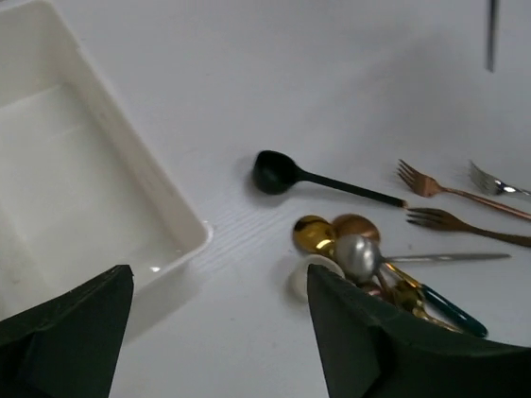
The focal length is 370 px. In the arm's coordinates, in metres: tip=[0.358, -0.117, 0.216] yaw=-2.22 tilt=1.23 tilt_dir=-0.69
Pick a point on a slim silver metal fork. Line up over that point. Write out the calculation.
Slim silver metal fork: at (489, 184)
Spot straight below the gripper: (199, 323)
Gap right in the picture ~ 0.332 m
Gap up in the picture ~ 0.156 m
Picture right, in the arm's axes = (cos(yaw), sin(yaw)) = (cos(-2.22), sin(-2.22)) = (-0.605, -0.797)
Picture up, in the arm's axes = (-sin(yaw), cos(yaw)) = (0.797, -0.605)
Move = gap right * picture right + gap up * picture up = 0.332 * (-0.605, -0.797) + 0.156 * (0.797, -0.605) = (-0.077, -0.359) m
Goal = tip + move = (0.358, -0.117) + (-0.077, -0.359) = (0.281, -0.476) m
Length of the move = sqrt((-0.077)**2 + (-0.359)**2) = 0.367 m
Lined up to begin with (within 0.02 m)? 0.367 >= 0.02, so no
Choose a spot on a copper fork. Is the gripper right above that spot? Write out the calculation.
Copper fork: at (420, 183)
Spot straight below the gripper: (199, 323)
Gap right in the picture ~ 0.243 m
Gap up in the picture ~ 0.152 m
Picture right, in the arm's axes = (cos(yaw), sin(yaw)) = (cos(-2.22), sin(-2.22)) = (-0.605, -0.797)
Picture up, in the arm's axes = (-sin(yaw), cos(yaw)) = (0.797, -0.605)
Move = gap right * picture right + gap up * picture up = 0.243 * (-0.605, -0.797) + 0.152 * (0.797, -0.605) = (-0.026, -0.286) m
Goal = tip + move = (0.358, -0.117) + (-0.026, -0.286) = (0.332, -0.403) m
Length of the move = sqrt((-0.026)**2 + (-0.286)**2) = 0.287 m
Lined up (within 0.02 m)? 0.287 >= 0.02, so no
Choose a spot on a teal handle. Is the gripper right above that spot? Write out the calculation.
Teal handle: at (465, 320)
Spot straight below the gripper: (199, 323)
Gap right in the picture ~ 0.264 m
Gap up in the picture ~ 0.002 m
Picture right, in the arm's axes = (cos(yaw), sin(yaw)) = (cos(-2.22), sin(-2.22)) = (-0.605, -0.797)
Picture up, in the arm's axes = (-sin(yaw), cos(yaw)) = (0.797, -0.605)
Move = gap right * picture right + gap up * picture up = 0.264 * (-0.605, -0.797) + 0.002 * (0.797, -0.605) = (-0.158, -0.212) m
Goal = tip + move = (0.358, -0.117) + (-0.158, -0.212) = (0.200, -0.329) m
Length of the move = sqrt((-0.158)**2 + (-0.212)**2) = 0.264 m
Lined up (within 0.02 m)? 0.264 >= 0.02, so no
